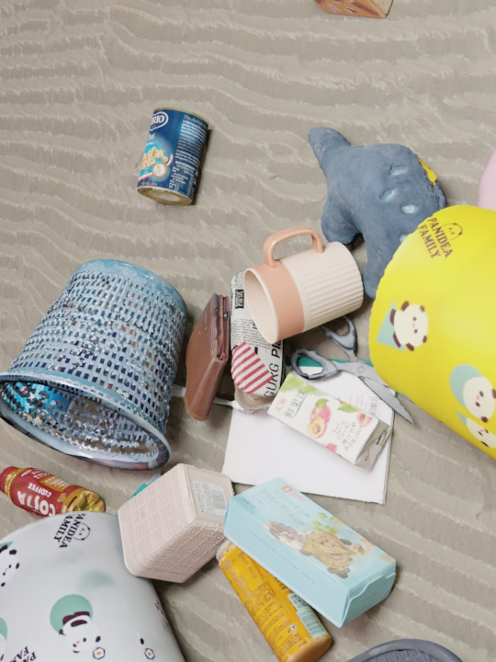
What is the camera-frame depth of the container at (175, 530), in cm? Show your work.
Edge pixels: (178, 463), (178, 583)
Real size parallel to the image plane: about 13.4 cm
Size in the image = 583 - 463 = 120 px
Focal length: about 840 px
Depth = focal length * real size / size in the image = 840 * 13.4 / 120 = 93.8 cm
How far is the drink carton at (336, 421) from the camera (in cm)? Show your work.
Edge pixels: (277, 394), (382, 449)
Real size parallel to the image plane: about 12.4 cm
Size in the image = sqrt((382 - 277)^2 + (449 - 394)^2) = 119 px
Depth = focal length * real size / size in the image = 840 * 12.4 / 119 = 87.5 cm
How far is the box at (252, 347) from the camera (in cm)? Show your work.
Edge pixels: (244, 270), (248, 410)
Real size parallel to the image plane: about 15.8 cm
Size in the image = sqrt((248 - 244)^2 + (410 - 270)^2) = 140 px
Depth = focal length * real size / size in the image = 840 * 15.8 / 140 = 94.8 cm
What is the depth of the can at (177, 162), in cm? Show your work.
Edge pixels: (182, 110), (162, 203)
Real size parallel to the image plane: about 12.5 cm
Size in the image = sqrt((182 - 162)^2 + (203 - 110)^2) = 95 px
Depth = focal length * real size / size in the image = 840 * 12.5 / 95 = 110.5 cm
